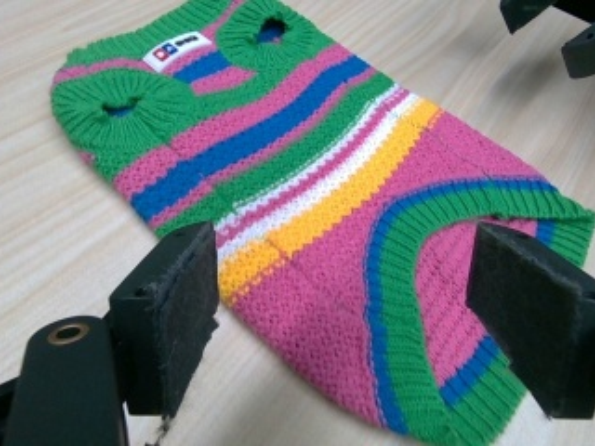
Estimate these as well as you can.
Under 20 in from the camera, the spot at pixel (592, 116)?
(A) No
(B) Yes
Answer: (B) Yes
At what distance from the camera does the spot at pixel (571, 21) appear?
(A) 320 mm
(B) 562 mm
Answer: (A) 320 mm
